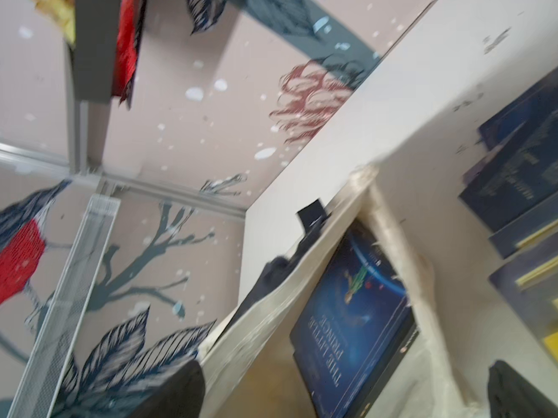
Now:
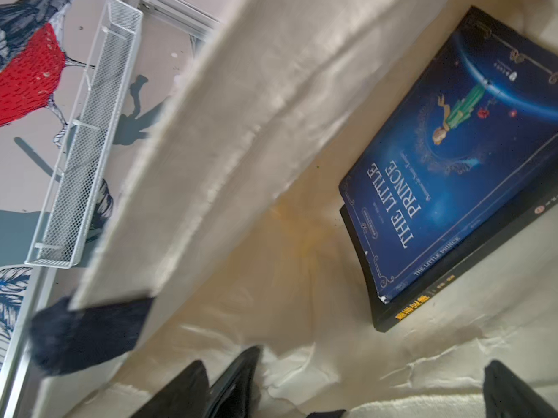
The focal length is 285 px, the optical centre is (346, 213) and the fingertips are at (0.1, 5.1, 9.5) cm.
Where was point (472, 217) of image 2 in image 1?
[371, 359]
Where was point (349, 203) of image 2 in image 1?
[298, 350]
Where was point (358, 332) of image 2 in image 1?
out of view
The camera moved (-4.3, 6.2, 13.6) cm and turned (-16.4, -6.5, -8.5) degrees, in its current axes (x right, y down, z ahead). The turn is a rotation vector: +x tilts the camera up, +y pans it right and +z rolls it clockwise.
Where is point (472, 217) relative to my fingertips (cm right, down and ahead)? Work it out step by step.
Same point in image 1: (371, 359)
Lens distortion: small
Corrected for the turn = (371, 359) rotated by (16.4, 6.5, 8.5) degrees = (386, 272)
Parallax in x = 386 - 472 = -86 px
Pixels from centre = 386 - 346 = 40 px
Depth = (focal length * move right - pixels from centre * move ahead) / parallax = (285 * (-4.3) - 40 * 13.6) / (-86) = (-1225.5 - 544) / (-86) = -1769.5 / (-86) = 20.6 cm
Right of the camera = (x - centre x) * depth / focal length = (472 - 346) * 20.6 / 285 = 9.1 cm
Down from the camera = (y - centre y) * depth / focal length = (217 - 213) * 20.6 / 285 = 0.3 cm
From the fingertips = (right, down, depth) - fingertips = (9.1, 0.3, 20.6) - (0.1, 5.1, 9.5) = (9.0, -4.8, 11.1) cm
Between the fingers? no
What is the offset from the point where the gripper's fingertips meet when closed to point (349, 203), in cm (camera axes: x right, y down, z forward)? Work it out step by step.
Same point in image 1: (298, 350)
Lens distortion: small, but non-square pixels can throw off triangulation
Depth ~ 33.2 cm
Right of the camera = (x - centre x) * depth / focal length = (349 - 346) * 33.2 / 285 = 0.3 cm
Down from the camera = (y - centre y) * depth / focal length = (203 - 213) * 33.2 / 285 = -1.2 cm
From the fingertips = (right, down, depth) - fingertips = (0.3, -1.2, 33.2) - (0.1, 5.1, 9.5) = (0.2, -6.3, 23.7) cm
Between the fingers? no
